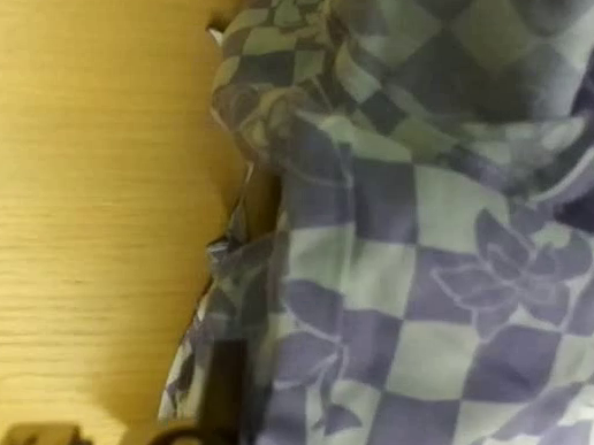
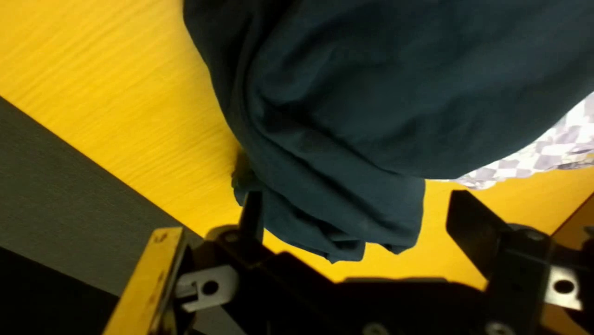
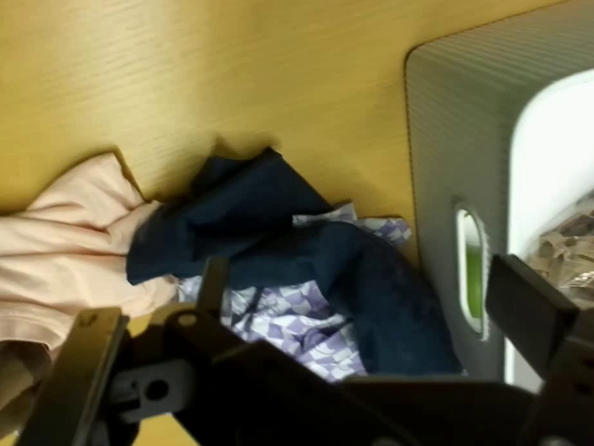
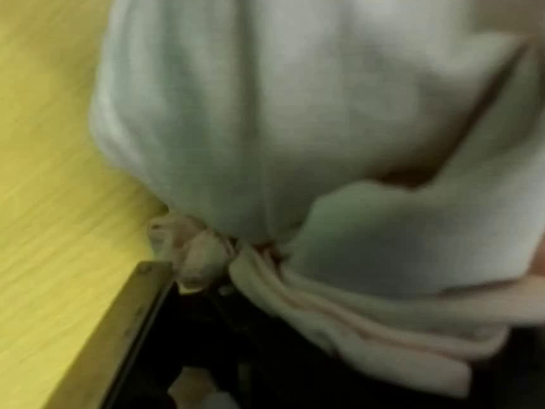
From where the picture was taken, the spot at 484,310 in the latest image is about 95 millimeters away.
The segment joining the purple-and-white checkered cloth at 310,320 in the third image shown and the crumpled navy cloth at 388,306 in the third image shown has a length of 64 millimeters.
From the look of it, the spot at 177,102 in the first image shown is 308 millimeters from the camera.
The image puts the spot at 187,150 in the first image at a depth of 316 millimeters.
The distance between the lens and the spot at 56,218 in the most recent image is 213 millimeters.
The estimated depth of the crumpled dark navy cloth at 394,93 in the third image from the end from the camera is 209 millimeters.
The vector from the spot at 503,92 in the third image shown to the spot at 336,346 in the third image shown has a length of 217 millimeters.
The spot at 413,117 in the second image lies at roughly 220 millimeters from the camera.
